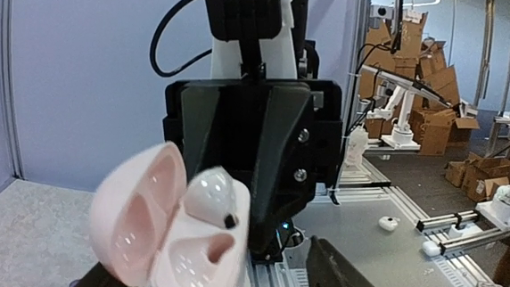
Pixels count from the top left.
If the image were flipped top to bottom before planning, on which side, left or right, would the pink charging case at (x=146, y=240) appear? Answer: left
Which side of the frame, left or right, is free of the pink charging case at (x=146, y=240)? Answer: right
